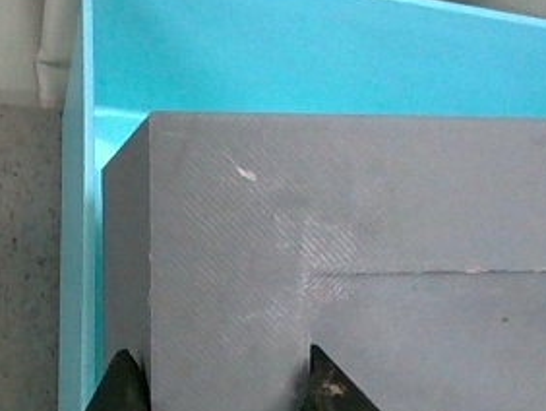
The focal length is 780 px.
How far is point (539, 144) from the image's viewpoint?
10.7 cm

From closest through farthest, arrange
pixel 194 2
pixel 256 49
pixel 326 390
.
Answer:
1. pixel 326 390
2. pixel 194 2
3. pixel 256 49

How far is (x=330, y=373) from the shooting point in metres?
0.10

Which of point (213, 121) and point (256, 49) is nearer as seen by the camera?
point (213, 121)

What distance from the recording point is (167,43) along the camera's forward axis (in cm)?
35.4

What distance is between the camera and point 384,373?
4.25 inches

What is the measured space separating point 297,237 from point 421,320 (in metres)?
0.03

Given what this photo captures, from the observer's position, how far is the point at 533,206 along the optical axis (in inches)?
4.19

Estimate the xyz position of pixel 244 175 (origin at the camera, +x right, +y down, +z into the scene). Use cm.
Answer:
(-0.4, -0.4, 9.3)

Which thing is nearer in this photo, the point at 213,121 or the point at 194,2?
the point at 213,121

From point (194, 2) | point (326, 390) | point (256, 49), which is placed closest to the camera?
point (326, 390)

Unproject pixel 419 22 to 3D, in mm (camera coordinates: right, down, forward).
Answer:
(65, -83, 371)

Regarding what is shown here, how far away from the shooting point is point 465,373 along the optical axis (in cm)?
11.3

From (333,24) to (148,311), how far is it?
0.29 m

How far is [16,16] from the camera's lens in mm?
346

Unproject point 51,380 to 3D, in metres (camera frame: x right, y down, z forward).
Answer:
(-0.094, 0.075, 0.316)

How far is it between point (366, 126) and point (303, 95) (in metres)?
0.31

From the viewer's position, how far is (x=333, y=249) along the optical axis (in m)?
0.10

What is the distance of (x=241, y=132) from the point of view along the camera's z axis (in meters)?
0.09

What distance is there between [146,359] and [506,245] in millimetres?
48

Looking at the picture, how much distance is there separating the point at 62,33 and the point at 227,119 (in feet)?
0.90

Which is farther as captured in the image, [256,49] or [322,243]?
[256,49]

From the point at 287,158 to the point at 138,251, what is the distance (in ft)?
0.07
